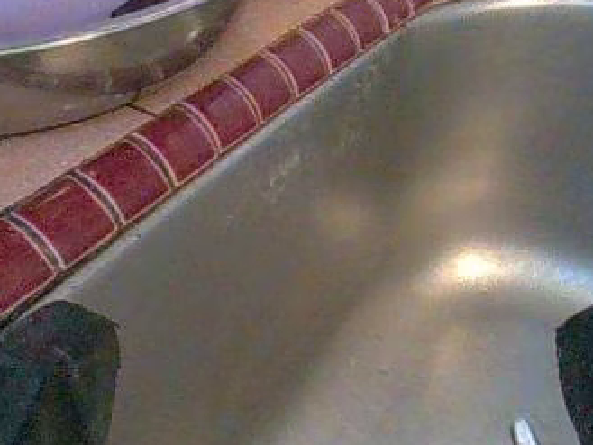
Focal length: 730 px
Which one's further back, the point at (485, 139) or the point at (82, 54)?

The point at (485, 139).

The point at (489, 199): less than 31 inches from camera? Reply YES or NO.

YES.

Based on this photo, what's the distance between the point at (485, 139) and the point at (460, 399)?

Approximately 4.4 inches.

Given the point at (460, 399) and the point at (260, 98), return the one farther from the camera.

The point at (460, 399).

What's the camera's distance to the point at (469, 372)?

Approximately 12.8 inches.

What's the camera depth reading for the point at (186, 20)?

Approximately 7.1 inches.

